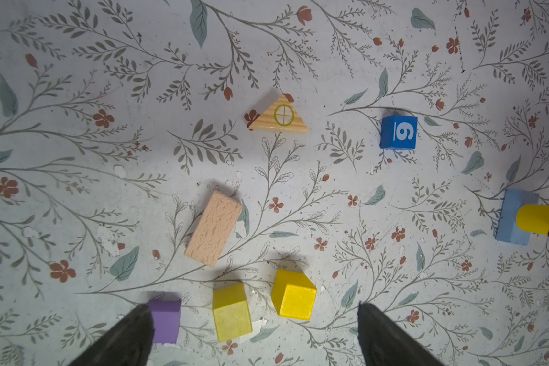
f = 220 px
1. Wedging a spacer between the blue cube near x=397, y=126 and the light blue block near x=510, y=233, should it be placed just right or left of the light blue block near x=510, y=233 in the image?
Left
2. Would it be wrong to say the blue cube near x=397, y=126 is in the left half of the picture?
Yes
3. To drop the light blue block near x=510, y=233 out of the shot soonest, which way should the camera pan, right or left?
Left
